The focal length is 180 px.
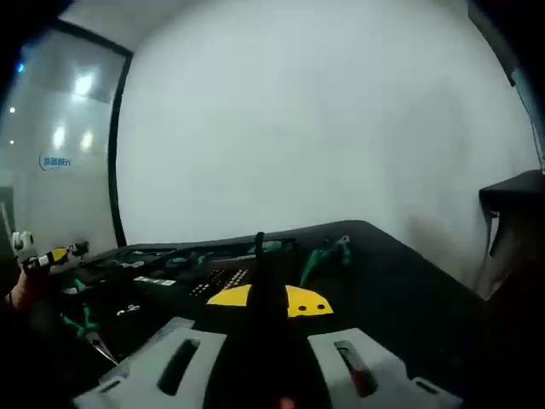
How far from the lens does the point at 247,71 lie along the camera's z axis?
58.8cm

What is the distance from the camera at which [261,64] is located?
0.572 meters

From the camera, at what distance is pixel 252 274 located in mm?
221

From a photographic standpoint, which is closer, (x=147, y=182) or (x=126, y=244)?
(x=147, y=182)

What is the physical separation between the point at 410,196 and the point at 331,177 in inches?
12.06

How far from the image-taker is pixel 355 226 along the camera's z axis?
1.447 feet

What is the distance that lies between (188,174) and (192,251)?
16.05 inches

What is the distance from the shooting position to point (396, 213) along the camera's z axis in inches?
20.42

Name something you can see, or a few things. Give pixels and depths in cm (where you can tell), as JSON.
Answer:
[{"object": "open toolbox", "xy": [213, 277], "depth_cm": 22.6}, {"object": "black tabletop", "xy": [400, 290]}]

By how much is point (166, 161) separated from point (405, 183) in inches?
38.43

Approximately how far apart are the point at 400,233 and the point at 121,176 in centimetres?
141.7

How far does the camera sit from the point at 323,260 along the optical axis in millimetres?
264

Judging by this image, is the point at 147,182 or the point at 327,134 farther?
the point at 147,182

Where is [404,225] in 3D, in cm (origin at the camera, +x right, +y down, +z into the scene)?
(47.9, 7.8, 51.4)

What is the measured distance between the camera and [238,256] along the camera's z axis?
0.309 m

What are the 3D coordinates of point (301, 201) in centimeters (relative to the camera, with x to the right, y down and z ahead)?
(10.2, -0.7, 59.3)

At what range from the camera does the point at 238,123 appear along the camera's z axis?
616 millimetres

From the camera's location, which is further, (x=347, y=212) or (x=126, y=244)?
(x=126, y=244)
